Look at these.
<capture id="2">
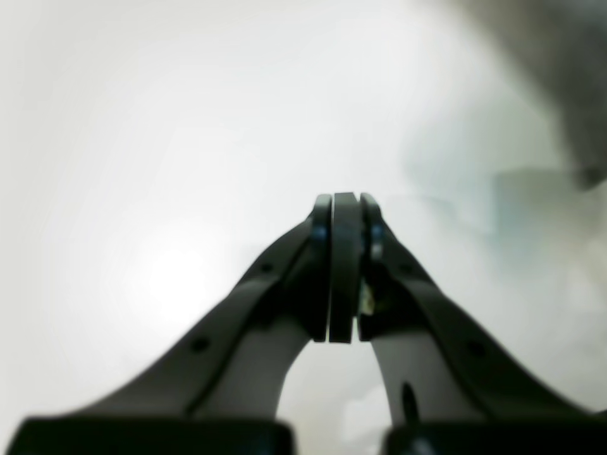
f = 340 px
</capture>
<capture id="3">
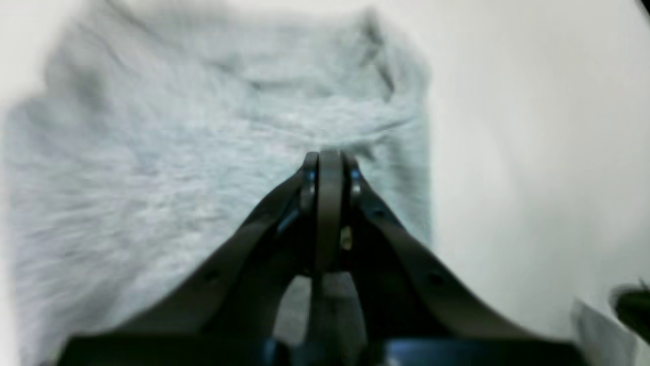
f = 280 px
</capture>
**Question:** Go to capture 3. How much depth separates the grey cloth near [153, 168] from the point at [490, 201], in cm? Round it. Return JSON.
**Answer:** {"estimate_cm": 5}

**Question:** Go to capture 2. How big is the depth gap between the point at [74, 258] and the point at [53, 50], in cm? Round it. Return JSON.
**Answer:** {"estimate_cm": 3}

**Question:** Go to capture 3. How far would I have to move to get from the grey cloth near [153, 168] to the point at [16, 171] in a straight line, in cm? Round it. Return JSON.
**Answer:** {"estimate_cm": 8}

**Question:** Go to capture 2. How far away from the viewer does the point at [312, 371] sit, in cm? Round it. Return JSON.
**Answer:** {"estimate_cm": 23}

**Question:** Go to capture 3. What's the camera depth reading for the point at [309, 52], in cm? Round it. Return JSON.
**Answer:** {"estimate_cm": 24}

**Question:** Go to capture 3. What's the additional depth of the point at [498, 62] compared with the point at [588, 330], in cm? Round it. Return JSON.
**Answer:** {"estimate_cm": 6}

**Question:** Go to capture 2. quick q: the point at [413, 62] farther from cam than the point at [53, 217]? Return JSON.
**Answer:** {"estimate": false}

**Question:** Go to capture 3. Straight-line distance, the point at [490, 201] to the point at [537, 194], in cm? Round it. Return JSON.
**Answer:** {"estimate_cm": 5}

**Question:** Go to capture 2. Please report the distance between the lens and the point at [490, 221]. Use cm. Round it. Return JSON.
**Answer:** {"estimate_cm": 18}

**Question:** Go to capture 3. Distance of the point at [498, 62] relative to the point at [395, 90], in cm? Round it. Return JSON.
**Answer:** {"estimate_cm": 13}

